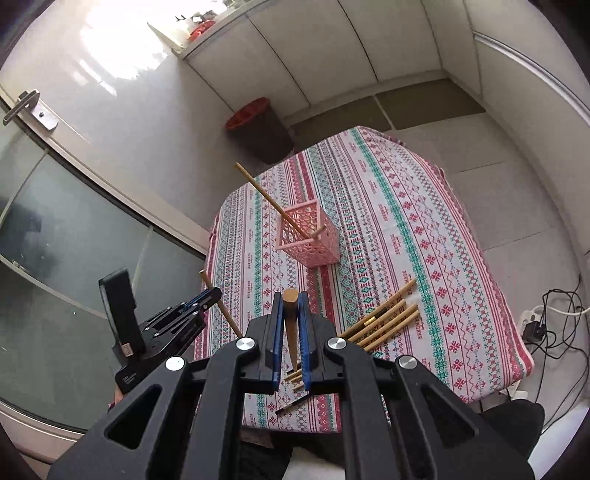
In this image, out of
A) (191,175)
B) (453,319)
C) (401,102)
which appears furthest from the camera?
(401,102)

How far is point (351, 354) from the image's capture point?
0.232 feet

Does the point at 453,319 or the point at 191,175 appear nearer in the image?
the point at 453,319

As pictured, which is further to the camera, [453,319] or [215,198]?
[215,198]

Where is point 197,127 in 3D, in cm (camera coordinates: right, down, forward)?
(-41.4, -51.3, 84.5)

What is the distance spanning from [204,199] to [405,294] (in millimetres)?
765

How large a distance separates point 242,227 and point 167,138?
1.624ft

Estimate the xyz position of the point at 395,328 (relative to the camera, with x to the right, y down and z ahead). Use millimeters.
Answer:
(153, 123, 293)

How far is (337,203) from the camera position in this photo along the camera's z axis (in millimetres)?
463

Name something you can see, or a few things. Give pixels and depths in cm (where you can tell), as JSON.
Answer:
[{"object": "pink lattice basket", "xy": [310, 236]}, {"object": "plug", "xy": [535, 329]}, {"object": "patterned tablecloth", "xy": [424, 236], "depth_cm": 33.3}, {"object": "glass door", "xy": [55, 229]}]

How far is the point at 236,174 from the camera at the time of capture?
1044 mm

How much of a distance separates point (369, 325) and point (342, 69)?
115.2 cm

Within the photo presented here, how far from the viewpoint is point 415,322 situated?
285 millimetres

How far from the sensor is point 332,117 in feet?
3.513

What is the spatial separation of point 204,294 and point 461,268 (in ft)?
1.222

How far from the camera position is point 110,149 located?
1.534 feet

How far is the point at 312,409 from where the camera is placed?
294 mm

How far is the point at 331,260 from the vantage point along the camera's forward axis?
39.1cm
